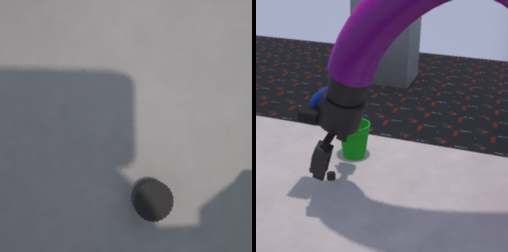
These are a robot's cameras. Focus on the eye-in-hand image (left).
(1) Distance of the cap near (152,200) from the lens? [inches]
Solution: 5.0 in.
(2) Please tell me the depth of the point at (238,216) as seen from the camera. [inches]
Solution: It's 5.6 in away.
(3) What's the distance from my viewpoint to the point at (169,160)? [inches]
Solution: Somewhere near 5.5 in.
